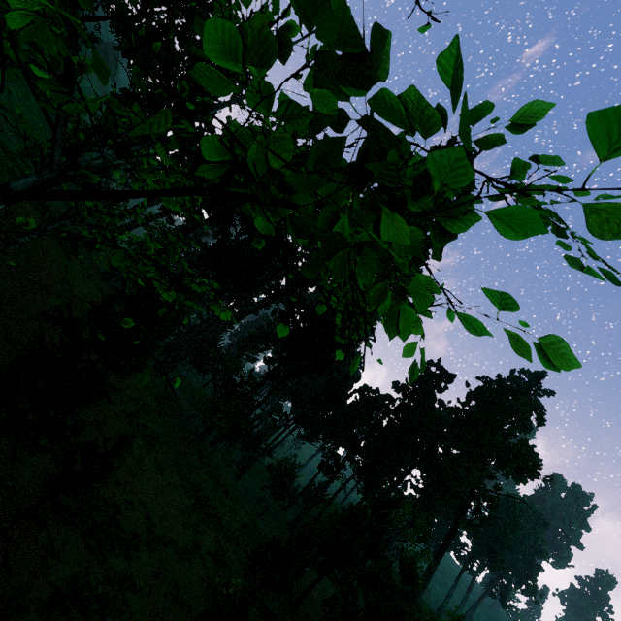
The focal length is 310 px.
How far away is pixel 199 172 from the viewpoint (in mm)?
3414

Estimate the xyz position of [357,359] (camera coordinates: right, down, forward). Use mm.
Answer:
(343, 357, 2262)

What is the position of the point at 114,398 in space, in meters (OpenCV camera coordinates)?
(-14.28, 6.41, 22.67)

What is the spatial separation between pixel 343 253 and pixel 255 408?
4195 centimetres

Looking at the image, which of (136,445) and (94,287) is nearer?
(136,445)

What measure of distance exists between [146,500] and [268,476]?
47.3 metres

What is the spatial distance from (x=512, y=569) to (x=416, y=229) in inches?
4186

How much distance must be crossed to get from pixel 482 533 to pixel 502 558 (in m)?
5.02

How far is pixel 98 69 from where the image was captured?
2.67 meters

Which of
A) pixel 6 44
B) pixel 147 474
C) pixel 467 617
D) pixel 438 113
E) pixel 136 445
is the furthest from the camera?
pixel 467 617

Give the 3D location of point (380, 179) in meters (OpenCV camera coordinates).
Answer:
(0.33, -0.62, 1.47)

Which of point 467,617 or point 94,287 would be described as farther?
point 467,617

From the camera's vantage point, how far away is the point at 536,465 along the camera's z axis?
161 feet

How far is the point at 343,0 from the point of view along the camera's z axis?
146cm

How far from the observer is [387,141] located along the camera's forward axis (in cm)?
210

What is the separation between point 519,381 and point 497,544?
1423 inches

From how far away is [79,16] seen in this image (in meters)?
4.29

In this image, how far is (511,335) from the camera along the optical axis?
5.15 feet

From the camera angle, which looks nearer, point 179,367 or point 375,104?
point 375,104

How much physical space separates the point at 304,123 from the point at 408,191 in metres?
0.97

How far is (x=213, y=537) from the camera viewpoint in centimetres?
2141

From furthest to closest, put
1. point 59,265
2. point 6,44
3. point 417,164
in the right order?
point 59,265 → point 6,44 → point 417,164

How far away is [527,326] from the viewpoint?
4.61ft
